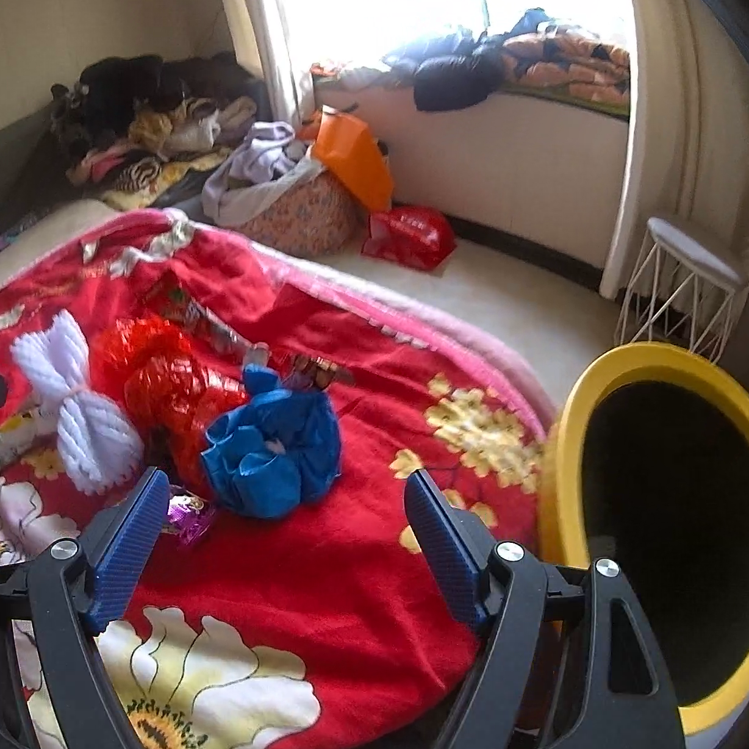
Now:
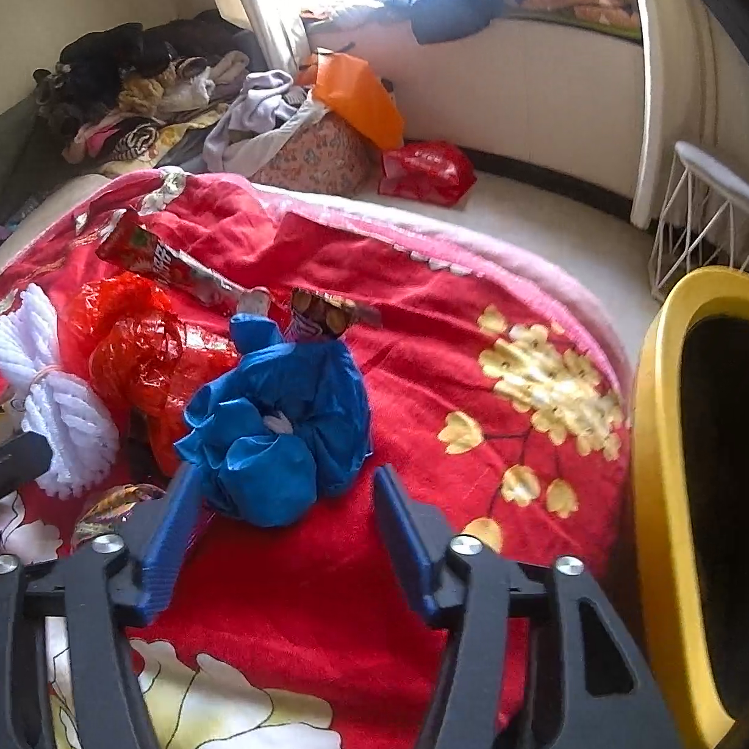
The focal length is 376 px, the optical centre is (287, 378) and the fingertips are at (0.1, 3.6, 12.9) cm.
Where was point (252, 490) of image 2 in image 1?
[256, 491]
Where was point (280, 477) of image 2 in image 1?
[277, 483]
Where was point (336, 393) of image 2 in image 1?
[318, 429]
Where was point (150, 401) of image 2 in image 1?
[178, 422]
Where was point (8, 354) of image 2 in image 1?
[41, 368]
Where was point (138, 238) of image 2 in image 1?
[175, 294]
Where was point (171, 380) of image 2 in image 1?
[196, 409]
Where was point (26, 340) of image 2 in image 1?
[56, 359]
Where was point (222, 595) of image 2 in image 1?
[224, 571]
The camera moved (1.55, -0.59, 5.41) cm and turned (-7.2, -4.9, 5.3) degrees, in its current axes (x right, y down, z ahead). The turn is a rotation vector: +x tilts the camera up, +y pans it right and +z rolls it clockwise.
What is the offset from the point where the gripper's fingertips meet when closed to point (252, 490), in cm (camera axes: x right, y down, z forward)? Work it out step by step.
In image 1: (256, 491)
Lens distortion: small
Corrected for the turn = (256, 491) rotated by (7.2, 4.9, -5.3) degrees = (297, 442)
Disparity in y = 442 − 490 = -48 px
Pixels from centre = 442 − 378 = 64 px
Depth = (focal length × move down − pixels from centre × move ahead) / disparity = (376 × (-0.59) − 64 × 5.41) / (-48) = (-221.84 − 346.24) / (-48) = -568.08 / (-48) = 11.8 cm
Right of the camera = (x − centre x) × depth / focal length = (252 − 287) × 11.8 / 376 = -1.1 cm
Down from the camera = (y − centre y) × depth / focal length = (490 − 378) × 11.8 / 376 = 3.5 cm
From the fingertips = (right, down, depth) − fingertips = (-1.1, 3.5, 11.8) − (0.1, 3.6, 12.9) = (-1.2, -0.1, -1.1) cm
If I closed now, would that point be between the fingertips? yes
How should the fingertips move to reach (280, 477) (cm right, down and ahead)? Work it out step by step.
In image 1: (277, 483)
Lens distortion: small
Corrected for the turn = (277, 483) rotated by (7.2, 4.9, -5.3) degrees = (316, 433)
Disparity in y = 433 − 477 = -44 px
Pixels from centre = 433 − 378 = 55 px
Depth = (focal length × move down − pixels from centre × move ahead) / disparity = (376 × (-0.59) − 55 × 5.41) / (-44) = (-221.84 − 297.55) / (-44) = -519.39 / (-44) = 11.8 cm
Right of the camera = (x − centre x) × depth / focal length = (280 − 287) × 11.8 / 376 = -0.2 cm
Down from the camera = (y − centre y) × depth / focal length = (477 − 378) × 11.8 / 376 = 3.1 cm
From the fingertips = (right, down, depth) − fingertips = (-0.2, 3.1, 11.8) − (0.1, 3.6, 12.9) = (-0.3, -0.5, -1.1) cm
If I closed now, would that point be between the fingertips? yes
